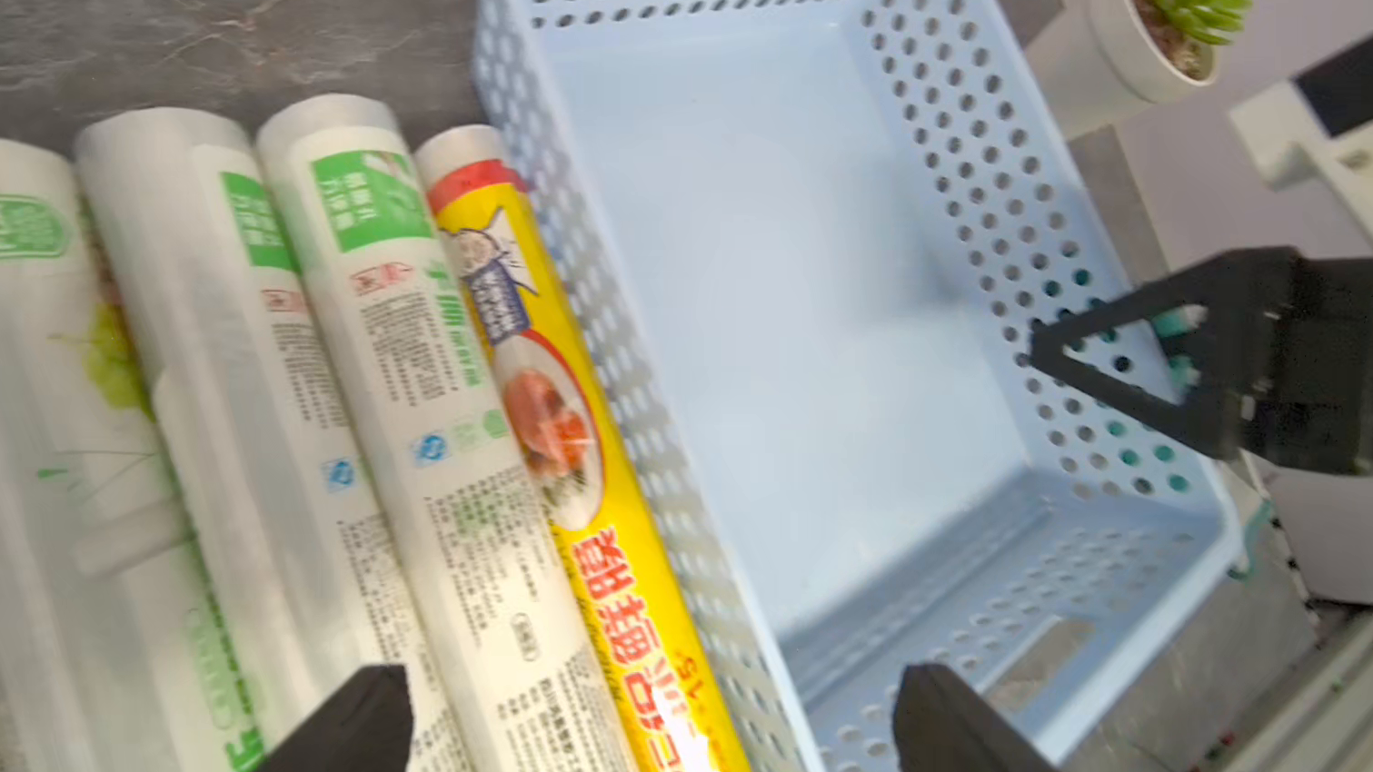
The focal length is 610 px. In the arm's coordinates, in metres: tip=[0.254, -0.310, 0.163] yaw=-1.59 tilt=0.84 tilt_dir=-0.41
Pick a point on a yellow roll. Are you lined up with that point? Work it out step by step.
Yellow roll: pixel (594, 493)
Spot straight below the gripper: (507, 622)
Error right in the picture ≈ 0.028 m
Error up in the picture ≈ 0.037 m
Picture right, in the arm's axes = (cos(yaw), sin(yaw)) = (cos(-1.59), sin(-1.59)) = (-0.019, -1.000)
Picture up, in the arm's axes = (-sin(yaw), cos(yaw)) = (1.000, -0.019)
Move = error right × picture right + error up × picture up = 0.028 × (-0.019, -1.000) + 0.037 × (1.000, -0.019) = (0.036, -0.029) m
Goal = tip + move = (0.254, -0.310) + (0.036, -0.029) = (0.290, -0.339) m
Distance to move = √(0.036² + (-0.029)²) = 0.046 m
Lined up (within 0.02 m)? 0.046 ≥ 0.02, so no
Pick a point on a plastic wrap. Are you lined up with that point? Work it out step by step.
Plastic wrap: pixel (359, 397)
Spot straight below the gripper: (507, 622)
Error right in the picture ≈ -0.049 m
Error up in the picture ≈ 0.062 m
Picture right, in the arm's axes = (cos(yaw), sin(yaw)) = (cos(-1.59), sin(-1.59)) = (-0.019, -1.000)
Picture up, in the arm's axes = (-sin(yaw), cos(yaw)) = (1.000, -0.019)
Move = error right × picture right + error up × picture up = -0.049 × (-0.019, -1.000) + 0.062 × (1.000, -0.019) = (0.063, 0.048) m
Goal = tip + move = (0.254, -0.310) + (0.063, 0.048) = (0.317, -0.262) m
Distance to move = √(0.063² + 0.048²) = 0.079 m
Lined up (within 0.02 m)? 0.079 ≥ 0.02, so no
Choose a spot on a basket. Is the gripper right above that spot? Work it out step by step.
Basket: pixel (979, 125)
Spot straight below the gripper: (507, 622)
Error right in the picture ≈ 0.239 m
Error up in the picture ≈ 0.224 m
Picture right, in the arm's axes = (cos(yaw), sin(yaw)) = (cos(-1.59), sin(-1.59)) = (-0.019, -1.000)
Picture up, in the arm's axes = (-sin(yaw), cos(yaw)) = (1.000, -0.019)
Move = error right × picture right + error up × picture up = 0.239 × (-0.019, -1.000) + 0.224 × (1.000, -0.019) = (0.219, -0.243) m
Goal = tip + move = (0.254, -0.310) + (0.219, -0.243) = (0.473, -0.553) m
Distance to move = √(0.219² + (-0.243)²) = 0.327 m
Lined up (within 0.02 m)? 0.327 ≥ 0.02, so no
